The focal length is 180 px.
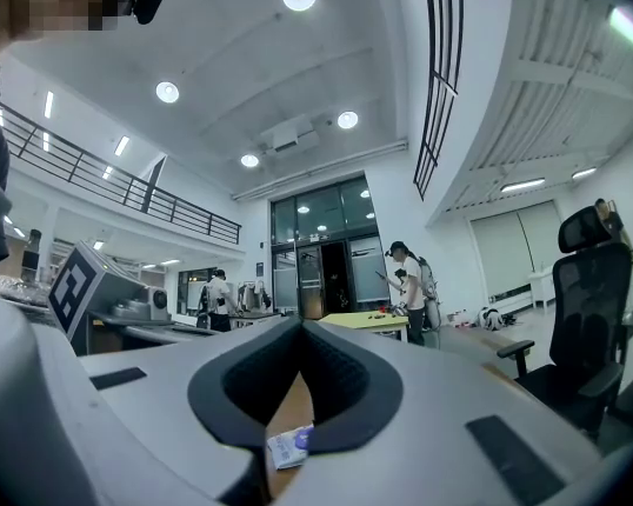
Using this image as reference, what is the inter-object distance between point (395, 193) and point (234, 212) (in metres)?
5.271

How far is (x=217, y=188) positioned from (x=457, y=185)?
6383 millimetres

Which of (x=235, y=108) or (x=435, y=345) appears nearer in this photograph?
(x=435, y=345)

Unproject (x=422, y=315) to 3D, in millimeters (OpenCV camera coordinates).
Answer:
(1172, 711, 1801)

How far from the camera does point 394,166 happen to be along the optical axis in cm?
446.3

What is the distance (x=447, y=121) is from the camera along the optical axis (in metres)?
1.762

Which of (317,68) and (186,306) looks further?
(186,306)

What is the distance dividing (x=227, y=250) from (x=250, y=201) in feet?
6.636

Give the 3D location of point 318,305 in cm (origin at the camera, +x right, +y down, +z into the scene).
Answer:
(5.7, 149.1, 502.5)

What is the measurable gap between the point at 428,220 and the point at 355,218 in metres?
1.943

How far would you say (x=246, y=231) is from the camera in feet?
19.470

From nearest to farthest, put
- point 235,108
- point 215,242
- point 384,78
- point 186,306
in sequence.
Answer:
1. point 384,78
2. point 235,108
3. point 215,242
4. point 186,306

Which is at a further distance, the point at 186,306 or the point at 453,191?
the point at 186,306

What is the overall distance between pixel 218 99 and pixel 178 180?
2.462 m

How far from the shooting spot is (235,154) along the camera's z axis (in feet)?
15.268

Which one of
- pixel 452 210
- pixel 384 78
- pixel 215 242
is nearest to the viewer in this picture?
pixel 384 78

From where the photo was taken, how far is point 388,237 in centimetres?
431.6

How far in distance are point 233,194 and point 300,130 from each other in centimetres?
342.9

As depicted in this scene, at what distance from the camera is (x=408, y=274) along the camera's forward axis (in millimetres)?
1830

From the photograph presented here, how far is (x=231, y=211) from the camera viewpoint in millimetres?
5717

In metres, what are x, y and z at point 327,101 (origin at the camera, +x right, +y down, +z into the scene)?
(0.324, -3.615, 3.413)

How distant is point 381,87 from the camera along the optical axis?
2.978 meters

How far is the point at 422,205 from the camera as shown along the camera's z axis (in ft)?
13.217
